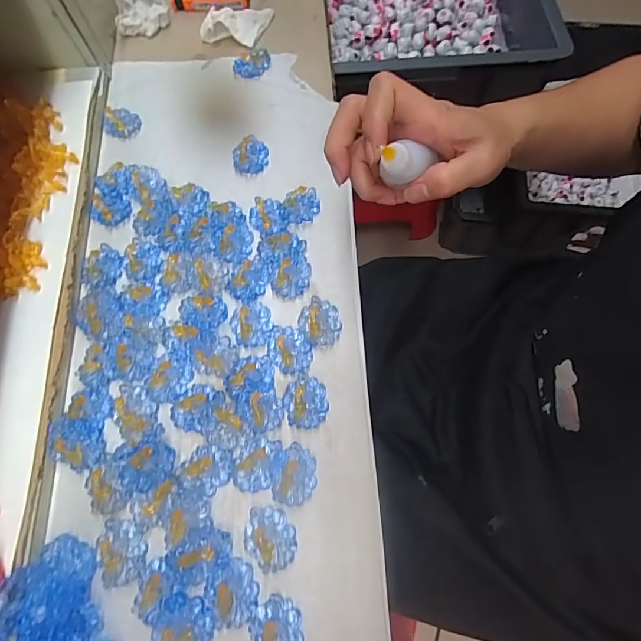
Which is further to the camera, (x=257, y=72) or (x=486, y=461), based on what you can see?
(x=257, y=72)

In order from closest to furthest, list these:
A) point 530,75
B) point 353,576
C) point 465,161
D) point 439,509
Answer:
point 465,161 → point 353,576 → point 439,509 → point 530,75

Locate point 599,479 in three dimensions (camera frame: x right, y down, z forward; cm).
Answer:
(15.7, 8.9, 23.2)

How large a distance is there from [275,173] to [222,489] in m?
0.259

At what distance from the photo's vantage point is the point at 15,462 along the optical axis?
274mm

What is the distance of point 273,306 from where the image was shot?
319 mm

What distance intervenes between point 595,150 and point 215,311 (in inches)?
12.63

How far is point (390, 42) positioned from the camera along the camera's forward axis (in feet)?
2.254

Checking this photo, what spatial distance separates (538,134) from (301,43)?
292mm

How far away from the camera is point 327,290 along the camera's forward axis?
1.050 ft

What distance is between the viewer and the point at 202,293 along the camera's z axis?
0.319m

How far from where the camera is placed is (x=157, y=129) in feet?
1.230

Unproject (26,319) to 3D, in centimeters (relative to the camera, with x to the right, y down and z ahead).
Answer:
(-22.0, -0.1, 30.9)

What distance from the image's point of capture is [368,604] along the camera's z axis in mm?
250

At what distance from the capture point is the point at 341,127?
234 mm

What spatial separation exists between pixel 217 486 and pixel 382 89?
0.259 m

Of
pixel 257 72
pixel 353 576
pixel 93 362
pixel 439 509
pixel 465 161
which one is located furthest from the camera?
pixel 257 72

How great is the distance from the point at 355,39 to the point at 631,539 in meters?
0.758

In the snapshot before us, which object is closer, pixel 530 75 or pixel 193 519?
pixel 193 519

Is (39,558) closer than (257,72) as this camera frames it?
Yes

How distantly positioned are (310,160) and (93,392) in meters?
0.257

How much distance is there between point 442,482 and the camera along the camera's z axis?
1.119ft

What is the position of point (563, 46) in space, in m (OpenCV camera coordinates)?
(0.322, -0.363, 0.547)
